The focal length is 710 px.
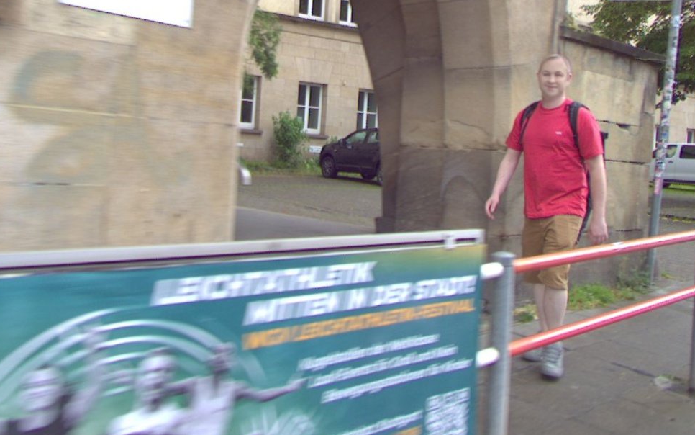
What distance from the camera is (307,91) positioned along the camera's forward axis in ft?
80.1

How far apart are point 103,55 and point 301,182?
15.2 meters

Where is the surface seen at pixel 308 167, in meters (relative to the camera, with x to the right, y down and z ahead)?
(-1.29, -1.57, 22.93)

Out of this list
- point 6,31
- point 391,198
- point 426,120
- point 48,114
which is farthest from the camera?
point 391,198

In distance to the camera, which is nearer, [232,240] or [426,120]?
[232,240]

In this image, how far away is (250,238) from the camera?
5.27 m

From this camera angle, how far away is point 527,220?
4.63 metres

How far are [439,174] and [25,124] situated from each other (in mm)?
3754

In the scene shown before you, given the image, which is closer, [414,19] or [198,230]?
[198,230]

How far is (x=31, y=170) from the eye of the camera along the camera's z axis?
2.82 metres

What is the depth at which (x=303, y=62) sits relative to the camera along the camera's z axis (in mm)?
23857

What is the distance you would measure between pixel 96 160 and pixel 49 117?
0.29 meters

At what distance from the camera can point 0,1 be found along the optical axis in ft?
8.39

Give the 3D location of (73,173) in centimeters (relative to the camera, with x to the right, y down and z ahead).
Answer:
(-118, -18, 297)

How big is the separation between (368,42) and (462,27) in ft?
4.32

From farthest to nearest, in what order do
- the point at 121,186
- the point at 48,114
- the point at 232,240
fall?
the point at 232,240 → the point at 121,186 → the point at 48,114

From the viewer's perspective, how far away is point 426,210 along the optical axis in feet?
19.8

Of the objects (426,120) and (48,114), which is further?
(426,120)

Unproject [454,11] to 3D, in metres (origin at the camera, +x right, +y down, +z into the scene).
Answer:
(0.82, -1.54, 5.54)

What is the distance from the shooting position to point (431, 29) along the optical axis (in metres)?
5.95

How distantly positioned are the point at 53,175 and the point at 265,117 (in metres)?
20.6

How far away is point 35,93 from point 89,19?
15.4 inches

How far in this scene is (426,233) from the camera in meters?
6.04
